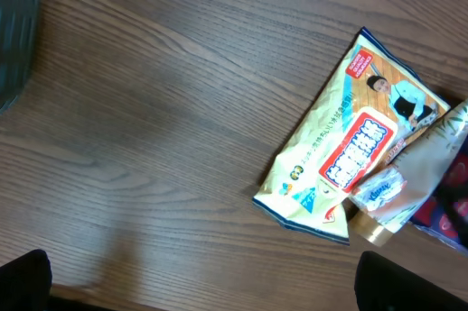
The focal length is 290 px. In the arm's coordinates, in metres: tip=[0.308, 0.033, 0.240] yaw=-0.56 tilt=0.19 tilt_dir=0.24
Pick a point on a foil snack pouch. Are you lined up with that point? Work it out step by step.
Foil snack pouch: at (375, 108)
Spot straight below the gripper: (169, 123)
Offset right in the image ~ 0.234 m
Offset up in the image ~ 0.018 m
Image right, in the arm's axes = (cos(yaw), sin(yaw)) = (cos(-0.56), sin(-0.56)) = (0.847, -0.531)
Image up, in the arm's axes = (-sin(yaw), cos(yaw)) = (0.531, 0.847)
Move = offset right * image right + offset up * image up = 0.234 * (0.847, -0.531) + 0.018 * (0.531, 0.847) = (0.208, -0.109) m
Target = tip + move = (0.308, 0.033) + (0.208, -0.109) = (0.516, -0.076) m
Distance to move = sqrt(0.208**2 + (-0.109)**2) = 0.235 m
Lined up (within 0.02 m)? 0.235 >= 0.02, so no
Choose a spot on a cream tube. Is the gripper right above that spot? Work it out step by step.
Cream tube: at (389, 204)
Spot straight below the gripper: (169, 123)
Offset right in the image ~ 0.263 m
Offset up in the image ~ -0.095 m
Image right, in the arm's axes = (cos(yaw), sin(yaw)) = (cos(-0.56), sin(-0.56)) = (0.847, -0.531)
Image up, in the arm's axes = (-sin(yaw), cos(yaw)) = (0.531, 0.847)
Move = offset right * image right + offset up * image up = 0.263 * (0.847, -0.531) + (-0.095) * (0.531, 0.847) = (0.172, -0.220) m
Target = tip + move = (0.308, 0.033) + (0.172, -0.220) = (0.480, -0.187) m
Distance to move = sqrt(0.172**2 + (-0.220)**2) = 0.279 m
Lined up (within 0.02 m)? 0.279 >= 0.02, so no
